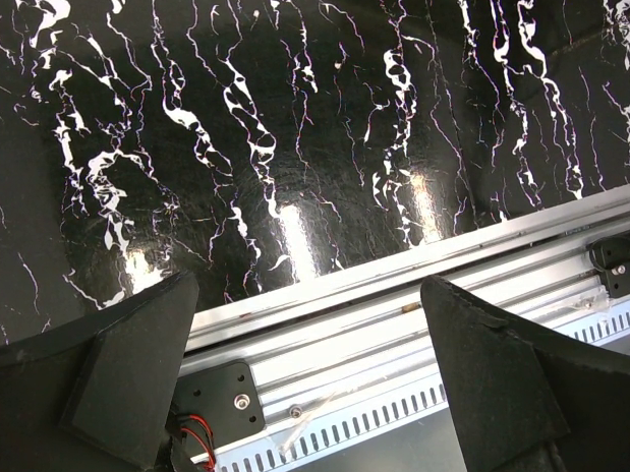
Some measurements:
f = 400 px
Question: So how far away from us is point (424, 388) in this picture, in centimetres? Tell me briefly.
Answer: From the viewpoint of this photo, point (424, 388) is 40.6 centimetres away.

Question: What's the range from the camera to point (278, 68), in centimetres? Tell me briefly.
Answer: The estimated depth of point (278, 68) from the camera is 37.7 centimetres.

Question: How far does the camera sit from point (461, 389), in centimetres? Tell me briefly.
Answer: Point (461, 389) appears at a camera distance of 11.4 centimetres.

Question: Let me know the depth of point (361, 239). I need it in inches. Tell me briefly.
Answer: Point (361, 239) is at a depth of 15.6 inches.

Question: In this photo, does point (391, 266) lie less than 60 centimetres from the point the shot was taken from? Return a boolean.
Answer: True

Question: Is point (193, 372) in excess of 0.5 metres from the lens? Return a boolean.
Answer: False

